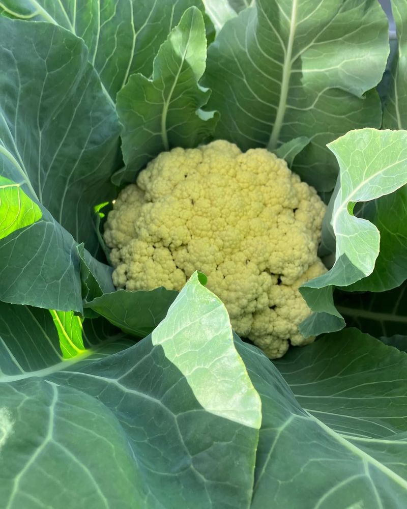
[request] Give me the direct distance from the cauliflower located at (223,236) to the large green leaf located at (167,99). Report lengths in cm.
[reply] about 10.9 centimetres
[request] From where this photo was taken, how far away is the cauliflower (cm)?
[reply] about 64.3 centimetres
[request] Planning a pinch grasp on the cauliflower: how wide is it (cm)?
[reply] about 15.3 centimetres
[request] Looking at the picture, what's the actual width of the large green leaf located at (167,99) (cm)?
[reply] about 7.0 centimetres
[request] If I'm looking through this camera, how far away is the large green leaf located at (167,99) (cm)?
[reply] about 63.0 centimetres
